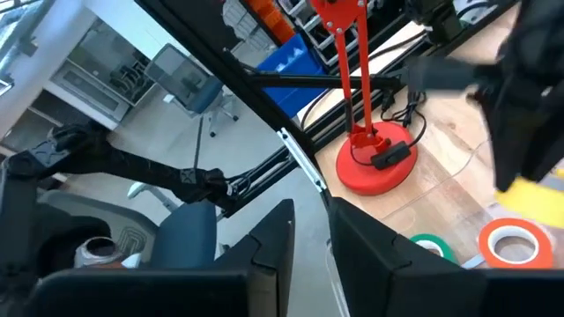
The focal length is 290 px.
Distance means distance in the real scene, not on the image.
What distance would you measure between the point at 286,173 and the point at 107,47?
19.330ft

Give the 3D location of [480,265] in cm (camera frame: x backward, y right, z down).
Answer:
(-33.8, 23.6, 12.6)

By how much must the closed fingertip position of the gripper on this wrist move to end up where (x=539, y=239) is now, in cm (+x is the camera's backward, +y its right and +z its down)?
(-18.7, 25.9, 6.4)

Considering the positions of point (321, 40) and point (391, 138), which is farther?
point (321, 40)

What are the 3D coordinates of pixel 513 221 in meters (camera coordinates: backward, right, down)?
(-0.320, 0.261, 0.069)

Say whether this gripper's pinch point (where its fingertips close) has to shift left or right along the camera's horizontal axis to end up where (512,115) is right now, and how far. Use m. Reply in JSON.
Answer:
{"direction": "right", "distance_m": 0.140}

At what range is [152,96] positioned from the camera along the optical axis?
5.870 meters

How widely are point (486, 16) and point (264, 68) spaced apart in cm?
222.1

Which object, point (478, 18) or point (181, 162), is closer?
point (478, 18)

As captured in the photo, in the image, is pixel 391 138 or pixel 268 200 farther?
pixel 268 200

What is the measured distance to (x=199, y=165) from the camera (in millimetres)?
3236

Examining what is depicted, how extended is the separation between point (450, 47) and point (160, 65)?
3.182 m

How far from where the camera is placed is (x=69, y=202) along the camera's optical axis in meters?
1.391

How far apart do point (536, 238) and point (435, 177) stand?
152 mm

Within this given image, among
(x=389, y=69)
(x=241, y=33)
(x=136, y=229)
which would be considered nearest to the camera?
(x=389, y=69)

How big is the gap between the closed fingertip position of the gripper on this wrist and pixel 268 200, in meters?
2.023

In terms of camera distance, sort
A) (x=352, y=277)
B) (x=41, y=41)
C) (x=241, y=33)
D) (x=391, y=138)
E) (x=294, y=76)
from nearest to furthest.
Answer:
(x=352, y=277)
(x=391, y=138)
(x=294, y=76)
(x=241, y=33)
(x=41, y=41)

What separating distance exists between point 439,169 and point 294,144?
10.54 inches

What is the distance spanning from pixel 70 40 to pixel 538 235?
6.318m

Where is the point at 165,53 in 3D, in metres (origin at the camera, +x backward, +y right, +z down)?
(-3.129, -1.303, -1.183)

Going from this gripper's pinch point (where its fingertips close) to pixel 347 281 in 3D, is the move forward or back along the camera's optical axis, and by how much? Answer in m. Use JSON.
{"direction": "back", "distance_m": 0.024}

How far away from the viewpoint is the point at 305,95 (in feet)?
7.275

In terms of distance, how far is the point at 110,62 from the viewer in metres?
5.285

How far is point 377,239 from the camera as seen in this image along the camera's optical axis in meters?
0.071

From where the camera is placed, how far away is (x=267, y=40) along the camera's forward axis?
8.458ft

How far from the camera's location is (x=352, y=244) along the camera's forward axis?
7.9 cm

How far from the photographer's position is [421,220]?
1.355 feet
